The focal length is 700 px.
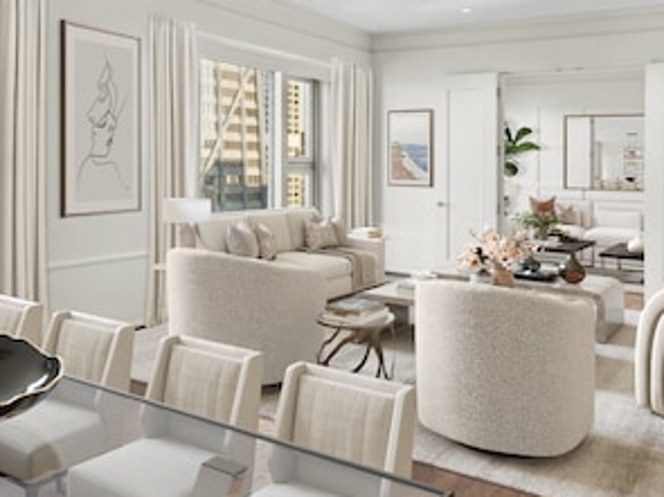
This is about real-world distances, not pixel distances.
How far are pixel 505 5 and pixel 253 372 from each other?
5.80 m

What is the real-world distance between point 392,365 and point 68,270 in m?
2.40

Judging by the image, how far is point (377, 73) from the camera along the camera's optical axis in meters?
8.53

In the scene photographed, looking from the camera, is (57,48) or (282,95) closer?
(57,48)

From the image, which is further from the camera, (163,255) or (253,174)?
(253,174)

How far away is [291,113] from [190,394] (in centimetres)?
589

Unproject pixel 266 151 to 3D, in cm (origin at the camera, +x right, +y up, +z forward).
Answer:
(-73, 109, 761)

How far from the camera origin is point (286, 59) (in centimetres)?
726

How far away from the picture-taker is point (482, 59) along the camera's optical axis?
25.6 ft

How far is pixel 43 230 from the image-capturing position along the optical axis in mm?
4701

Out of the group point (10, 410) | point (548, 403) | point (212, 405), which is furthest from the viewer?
point (548, 403)

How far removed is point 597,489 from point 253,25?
5117 mm

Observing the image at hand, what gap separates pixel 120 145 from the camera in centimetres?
531

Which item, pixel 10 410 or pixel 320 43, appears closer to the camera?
pixel 10 410

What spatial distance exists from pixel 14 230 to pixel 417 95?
16.9 feet

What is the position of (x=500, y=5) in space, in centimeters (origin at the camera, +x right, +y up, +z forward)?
(168, 244, 680)

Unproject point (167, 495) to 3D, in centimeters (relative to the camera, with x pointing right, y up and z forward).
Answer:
(-36, -54, 157)

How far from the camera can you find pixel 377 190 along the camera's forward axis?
8573 millimetres

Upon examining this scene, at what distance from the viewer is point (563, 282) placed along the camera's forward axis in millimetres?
5333

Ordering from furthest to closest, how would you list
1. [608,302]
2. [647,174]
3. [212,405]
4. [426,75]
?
[426,75] → [647,174] → [608,302] → [212,405]

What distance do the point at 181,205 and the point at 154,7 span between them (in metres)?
1.66

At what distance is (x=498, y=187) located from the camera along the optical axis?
784 centimetres

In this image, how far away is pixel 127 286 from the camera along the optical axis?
18.0 feet
